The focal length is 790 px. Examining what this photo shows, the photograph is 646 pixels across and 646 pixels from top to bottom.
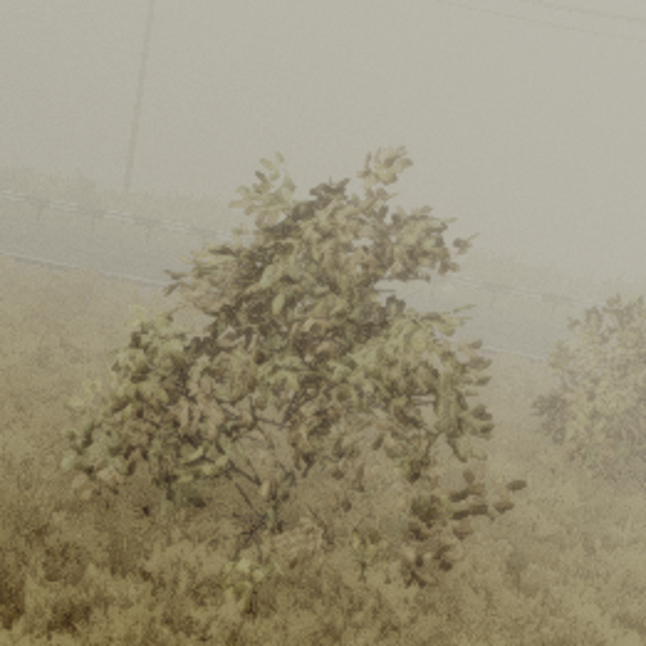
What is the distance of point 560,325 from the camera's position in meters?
25.3

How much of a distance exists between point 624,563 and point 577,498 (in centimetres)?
138

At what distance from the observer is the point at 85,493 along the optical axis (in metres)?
6.81

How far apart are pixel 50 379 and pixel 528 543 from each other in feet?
22.1

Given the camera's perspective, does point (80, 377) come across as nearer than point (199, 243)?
Yes

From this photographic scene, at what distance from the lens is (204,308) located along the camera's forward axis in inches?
287

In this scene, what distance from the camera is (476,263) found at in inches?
1214

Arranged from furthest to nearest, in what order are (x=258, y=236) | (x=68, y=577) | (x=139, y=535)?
(x=258, y=236)
(x=139, y=535)
(x=68, y=577)

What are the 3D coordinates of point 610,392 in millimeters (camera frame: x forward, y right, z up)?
(10617, 3789, -978)

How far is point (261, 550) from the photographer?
6605 millimetres

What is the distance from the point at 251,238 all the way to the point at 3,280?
38.1 feet

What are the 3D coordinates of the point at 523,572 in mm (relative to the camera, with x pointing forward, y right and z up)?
(7687, 1978, -2508)

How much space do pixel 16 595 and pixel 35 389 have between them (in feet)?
14.4

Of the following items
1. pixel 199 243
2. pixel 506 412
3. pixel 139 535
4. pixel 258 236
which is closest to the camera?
pixel 139 535

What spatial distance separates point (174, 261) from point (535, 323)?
11.1 meters

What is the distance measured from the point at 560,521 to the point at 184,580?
16.6ft

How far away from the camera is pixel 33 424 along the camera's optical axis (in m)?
8.48

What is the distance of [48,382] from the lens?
1105 centimetres

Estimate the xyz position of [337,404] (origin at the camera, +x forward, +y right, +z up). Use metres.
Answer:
(7.16, 0.12, -0.77)

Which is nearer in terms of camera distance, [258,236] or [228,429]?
[228,429]

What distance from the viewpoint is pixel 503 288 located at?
26.8 meters

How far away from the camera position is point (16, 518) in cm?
656
